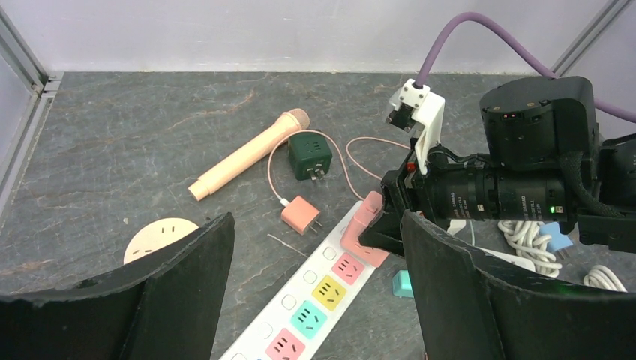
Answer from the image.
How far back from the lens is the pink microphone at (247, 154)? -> 51.3 centimeters.
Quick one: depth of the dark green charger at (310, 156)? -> 49.6 centimeters.
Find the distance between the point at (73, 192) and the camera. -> 46.8 centimeters.
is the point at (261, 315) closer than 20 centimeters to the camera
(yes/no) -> No.
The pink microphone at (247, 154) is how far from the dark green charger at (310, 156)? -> 10.1 centimeters.
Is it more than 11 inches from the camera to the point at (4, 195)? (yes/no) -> Yes.
